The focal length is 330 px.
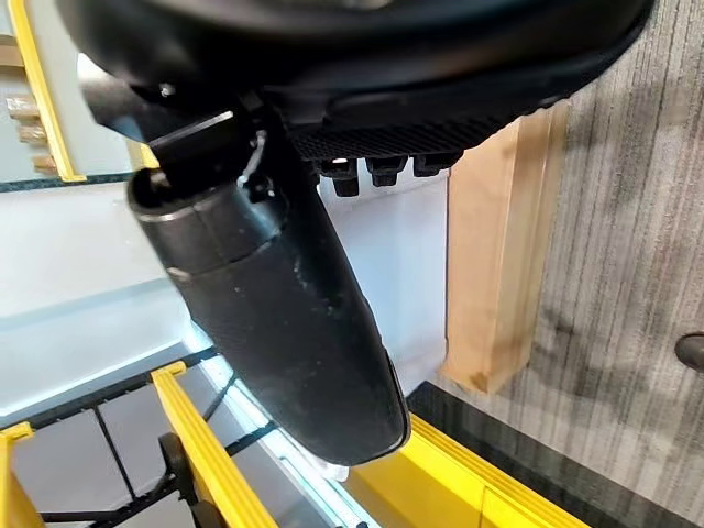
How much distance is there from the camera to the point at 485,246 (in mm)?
570

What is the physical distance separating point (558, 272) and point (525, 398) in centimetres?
32.2

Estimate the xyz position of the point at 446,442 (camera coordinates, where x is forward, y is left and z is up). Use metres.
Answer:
(0.754, -0.216, -0.385)

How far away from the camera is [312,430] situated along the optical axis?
0.09 m

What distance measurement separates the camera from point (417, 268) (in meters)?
0.57

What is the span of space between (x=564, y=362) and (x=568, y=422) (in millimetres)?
143

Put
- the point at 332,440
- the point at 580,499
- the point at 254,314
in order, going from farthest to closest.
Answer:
the point at 580,499 → the point at 332,440 → the point at 254,314

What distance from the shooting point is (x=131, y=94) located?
51 millimetres

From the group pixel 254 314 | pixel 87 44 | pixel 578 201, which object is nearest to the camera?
pixel 87 44

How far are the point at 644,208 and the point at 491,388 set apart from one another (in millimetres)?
401

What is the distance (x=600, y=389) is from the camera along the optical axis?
66.0 cm

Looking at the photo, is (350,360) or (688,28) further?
(688,28)

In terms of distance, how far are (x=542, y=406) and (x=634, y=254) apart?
1.270 ft

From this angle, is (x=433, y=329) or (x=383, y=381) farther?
(x=433, y=329)

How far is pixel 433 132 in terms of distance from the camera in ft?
0.23

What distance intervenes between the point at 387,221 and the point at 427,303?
193mm

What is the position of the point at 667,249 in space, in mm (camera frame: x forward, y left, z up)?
(533, -507, 36)

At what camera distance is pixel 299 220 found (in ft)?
0.22

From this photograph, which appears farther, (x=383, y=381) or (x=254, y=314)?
(x=383, y=381)

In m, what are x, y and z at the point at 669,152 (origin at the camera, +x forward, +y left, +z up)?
(0.501, -0.481, 0.180)

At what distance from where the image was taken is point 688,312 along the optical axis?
532 mm

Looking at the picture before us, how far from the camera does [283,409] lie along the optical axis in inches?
3.23

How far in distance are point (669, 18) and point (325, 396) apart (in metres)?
0.71
